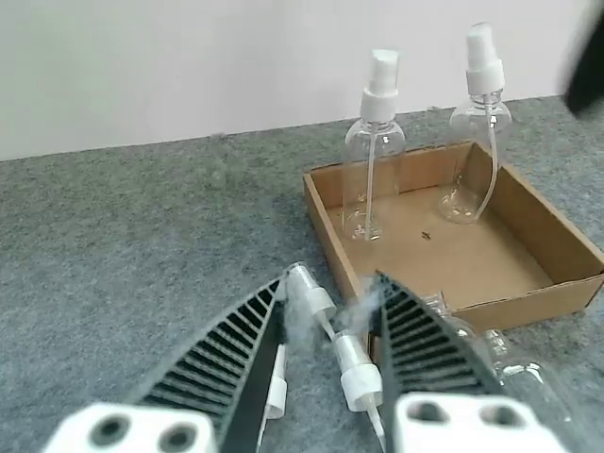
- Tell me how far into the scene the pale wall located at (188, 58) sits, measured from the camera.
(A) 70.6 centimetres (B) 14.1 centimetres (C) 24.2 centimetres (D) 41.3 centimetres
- D
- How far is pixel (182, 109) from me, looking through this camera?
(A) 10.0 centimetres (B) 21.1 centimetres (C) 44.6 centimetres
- C
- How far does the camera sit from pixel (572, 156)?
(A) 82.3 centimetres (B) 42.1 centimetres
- B
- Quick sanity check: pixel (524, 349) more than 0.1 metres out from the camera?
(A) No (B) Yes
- B
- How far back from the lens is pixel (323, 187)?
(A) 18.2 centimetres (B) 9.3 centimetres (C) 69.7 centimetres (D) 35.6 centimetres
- D
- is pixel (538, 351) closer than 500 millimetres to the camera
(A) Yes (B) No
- A
